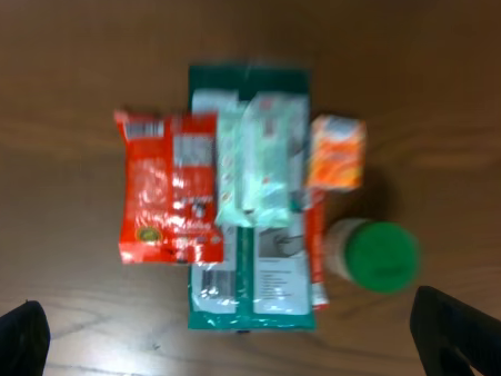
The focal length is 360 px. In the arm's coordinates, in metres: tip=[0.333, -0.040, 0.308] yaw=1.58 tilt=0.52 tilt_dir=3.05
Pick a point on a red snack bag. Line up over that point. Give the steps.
Red snack bag: pixel (170, 234)
Going straight down, the gripper lands at: (206, 249)
Gap right in the image ≈ -0.039 m
Gap up in the image ≈ 0.016 m
Image right, in the arm's axes = (cos(yaw), sin(yaw)) = (cos(1.58), sin(1.58)) = (-0.009, 1.000)
Image up, in the arm's axes = (-sin(yaw), cos(yaw)) = (-1.000, -0.009)
Move = gap right × image right + gap up × image up = -0.039 × (-0.009, 1.000) + 0.016 × (-1.000, -0.009) = (-0.016, -0.039) m
Target = tip + move = (0.333, -0.040) + (-0.016, -0.039) = (0.317, -0.079) m
Length of the move = √((-0.016)² + (-0.039)²) = 0.042 m
Lined up before the move (within 0.02 m)? 0.042 ≥ 0.02, so no
